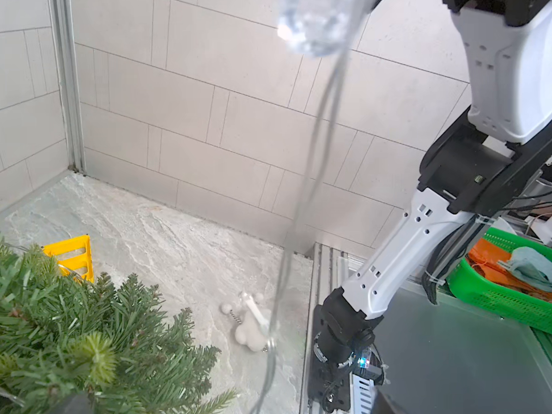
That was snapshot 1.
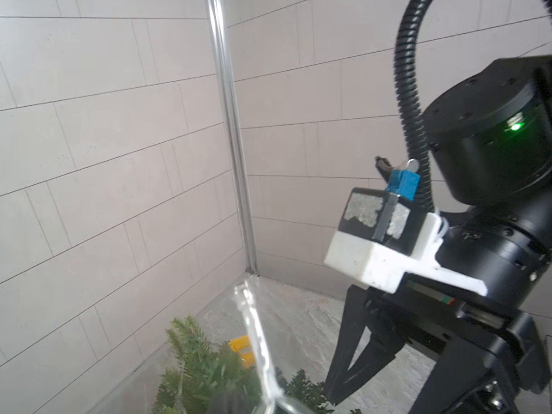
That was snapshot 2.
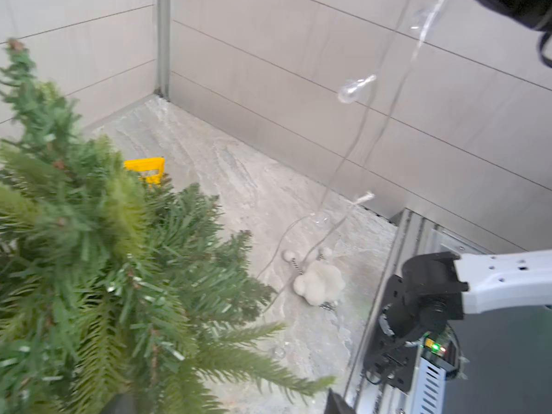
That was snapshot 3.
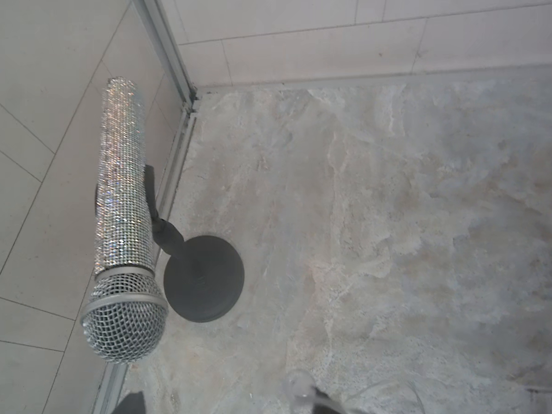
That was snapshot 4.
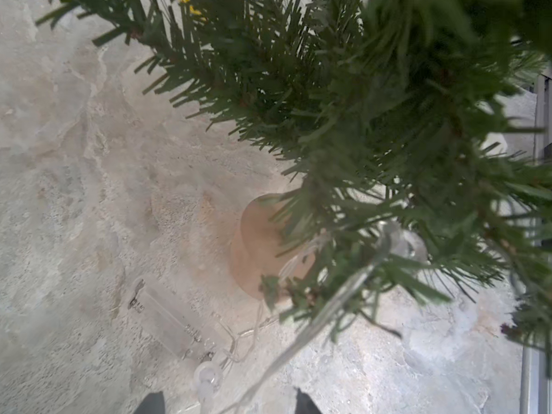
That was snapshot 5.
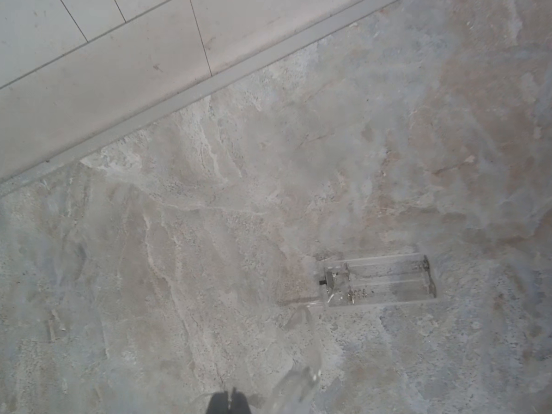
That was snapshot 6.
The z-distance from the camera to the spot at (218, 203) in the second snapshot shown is 892mm.
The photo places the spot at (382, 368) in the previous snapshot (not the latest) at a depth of 264mm.
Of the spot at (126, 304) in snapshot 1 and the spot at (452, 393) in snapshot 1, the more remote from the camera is the spot at (452, 393) in snapshot 1.
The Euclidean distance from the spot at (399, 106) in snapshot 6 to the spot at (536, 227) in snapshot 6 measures 134mm.
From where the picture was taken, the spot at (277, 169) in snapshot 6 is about 284mm away.
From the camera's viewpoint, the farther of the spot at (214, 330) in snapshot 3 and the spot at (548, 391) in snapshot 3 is the spot at (548, 391) in snapshot 3.
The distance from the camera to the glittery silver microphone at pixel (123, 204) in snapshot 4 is 211mm.
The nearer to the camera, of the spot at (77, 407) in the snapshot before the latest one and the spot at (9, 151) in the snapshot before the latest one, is the spot at (77, 407) in the snapshot before the latest one.
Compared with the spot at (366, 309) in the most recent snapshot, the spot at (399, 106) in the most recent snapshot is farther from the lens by 63mm.
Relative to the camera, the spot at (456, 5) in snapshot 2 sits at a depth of 603mm.
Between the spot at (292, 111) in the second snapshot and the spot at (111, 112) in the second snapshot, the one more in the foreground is the spot at (111, 112) in the second snapshot.
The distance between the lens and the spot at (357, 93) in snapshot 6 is 309mm.
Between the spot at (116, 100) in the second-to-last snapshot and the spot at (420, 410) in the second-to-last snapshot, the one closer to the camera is the spot at (420, 410) in the second-to-last snapshot.
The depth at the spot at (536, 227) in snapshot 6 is 258mm.
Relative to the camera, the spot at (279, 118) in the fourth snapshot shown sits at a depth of 534mm.
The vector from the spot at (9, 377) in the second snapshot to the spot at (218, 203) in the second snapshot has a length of 598mm.
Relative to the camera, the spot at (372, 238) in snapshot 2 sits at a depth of 171mm.
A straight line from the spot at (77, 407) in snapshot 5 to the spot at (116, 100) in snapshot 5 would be 285mm long.
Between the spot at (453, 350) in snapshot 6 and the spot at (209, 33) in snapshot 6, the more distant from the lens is the spot at (209, 33) in snapshot 6.
